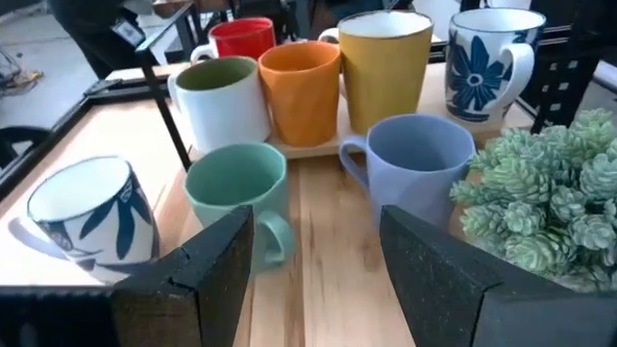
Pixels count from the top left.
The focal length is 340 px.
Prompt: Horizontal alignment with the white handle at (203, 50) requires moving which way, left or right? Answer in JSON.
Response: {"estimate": "left"}

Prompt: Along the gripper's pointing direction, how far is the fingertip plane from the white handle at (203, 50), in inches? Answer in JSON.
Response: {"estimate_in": 14.6}

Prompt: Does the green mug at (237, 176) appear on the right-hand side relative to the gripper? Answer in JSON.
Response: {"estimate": false}

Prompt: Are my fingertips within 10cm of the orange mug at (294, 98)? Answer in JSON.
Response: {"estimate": false}

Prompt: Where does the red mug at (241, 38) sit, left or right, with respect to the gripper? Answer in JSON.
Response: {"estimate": "left"}

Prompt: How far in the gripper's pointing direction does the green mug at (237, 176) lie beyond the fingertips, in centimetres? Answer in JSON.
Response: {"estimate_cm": 21.0}

